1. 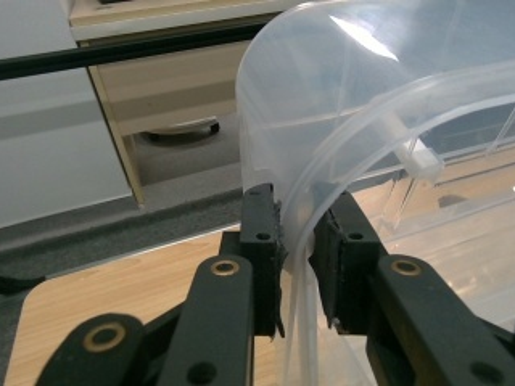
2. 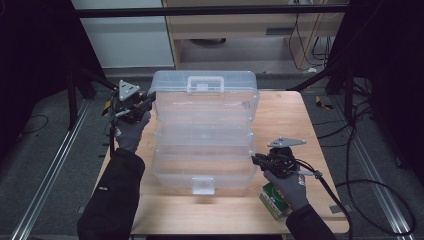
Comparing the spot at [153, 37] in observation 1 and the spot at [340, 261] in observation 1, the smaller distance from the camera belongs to the spot at [340, 261] in observation 1.
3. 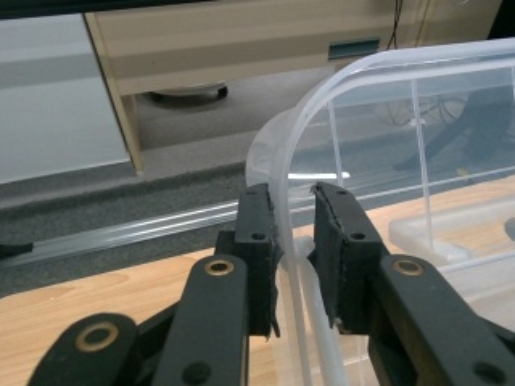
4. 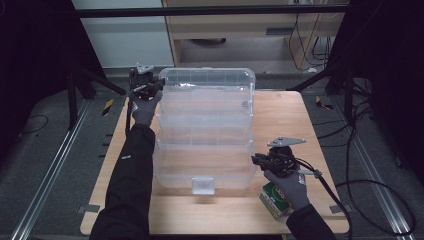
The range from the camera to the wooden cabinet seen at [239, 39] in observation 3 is 117.2 centimetres.
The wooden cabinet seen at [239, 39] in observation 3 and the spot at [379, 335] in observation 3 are 123.1 centimetres apart.
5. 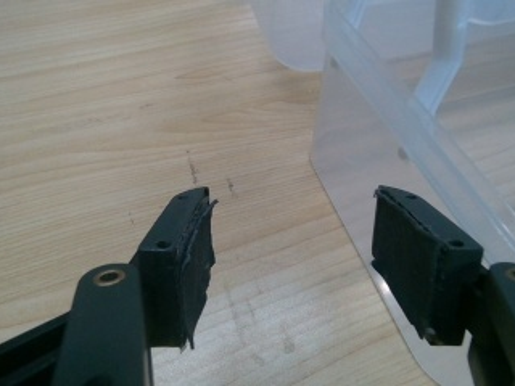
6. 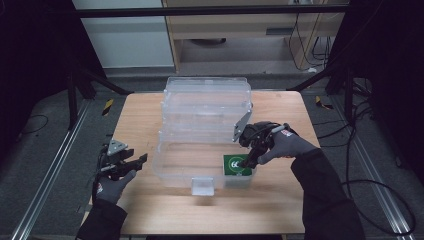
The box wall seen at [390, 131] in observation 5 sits 13.1 centimetres from the camera.
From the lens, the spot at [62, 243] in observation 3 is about 112.0 centimetres away.
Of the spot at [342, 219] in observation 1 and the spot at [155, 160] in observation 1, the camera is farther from the spot at [155, 160] in observation 1.
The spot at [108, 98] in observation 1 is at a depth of 120.8 centimetres.
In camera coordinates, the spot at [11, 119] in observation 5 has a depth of 25.7 centimetres.
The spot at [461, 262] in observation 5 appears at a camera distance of 7.1 centimetres.
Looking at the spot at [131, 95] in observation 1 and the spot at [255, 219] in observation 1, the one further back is the spot at [131, 95] in observation 1.
